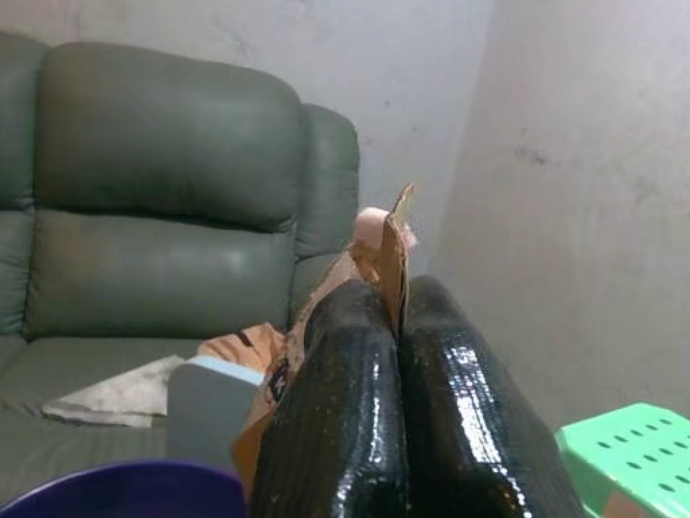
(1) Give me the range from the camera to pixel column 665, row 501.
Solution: 56.0 cm
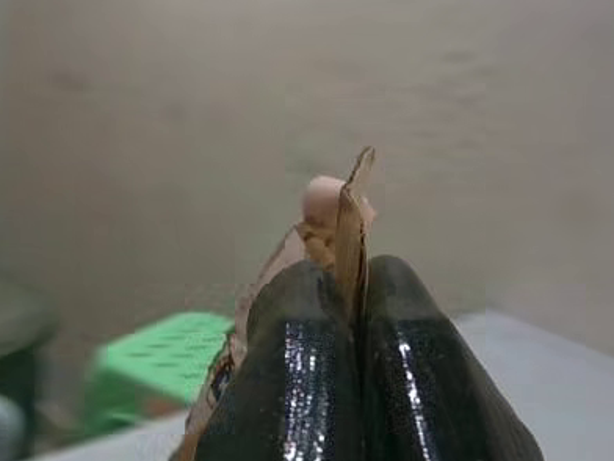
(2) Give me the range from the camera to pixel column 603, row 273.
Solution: 82.3 cm
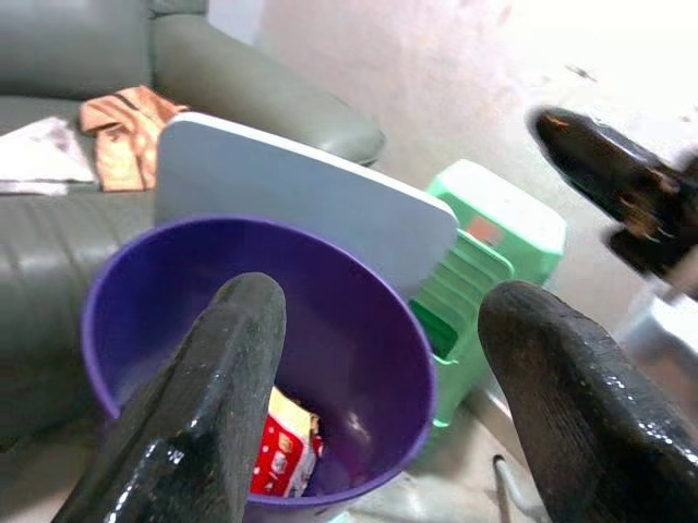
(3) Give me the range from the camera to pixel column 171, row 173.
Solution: 49.7 cm
